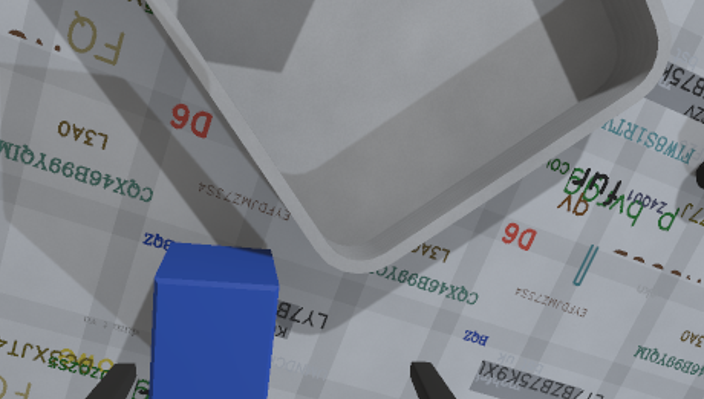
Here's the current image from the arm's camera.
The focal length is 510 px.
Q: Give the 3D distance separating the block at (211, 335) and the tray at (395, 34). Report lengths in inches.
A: about 5.2 inches
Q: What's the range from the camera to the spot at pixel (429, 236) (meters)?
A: about 0.200 meters
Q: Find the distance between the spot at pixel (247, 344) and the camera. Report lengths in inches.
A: about 6.6 inches
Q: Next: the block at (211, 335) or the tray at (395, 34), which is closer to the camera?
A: the block
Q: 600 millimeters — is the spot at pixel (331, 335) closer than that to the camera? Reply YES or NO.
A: YES
